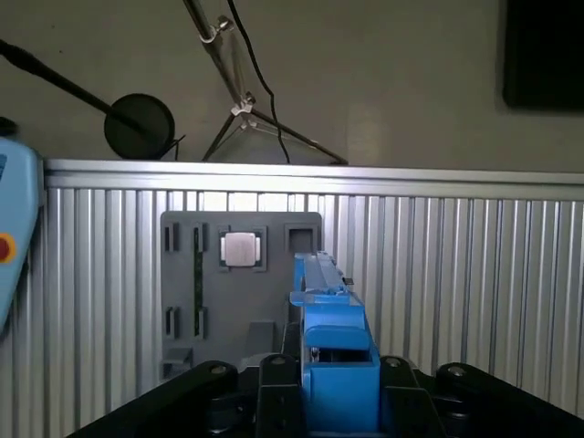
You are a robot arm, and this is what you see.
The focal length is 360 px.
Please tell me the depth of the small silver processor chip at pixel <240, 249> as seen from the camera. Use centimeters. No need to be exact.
~45 centimeters
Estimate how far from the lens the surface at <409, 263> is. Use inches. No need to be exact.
~19 inches
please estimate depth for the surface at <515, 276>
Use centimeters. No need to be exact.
~48 centimeters
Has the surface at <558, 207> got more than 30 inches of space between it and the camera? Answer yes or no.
no
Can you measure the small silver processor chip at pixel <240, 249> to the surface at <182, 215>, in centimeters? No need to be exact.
~9 centimeters
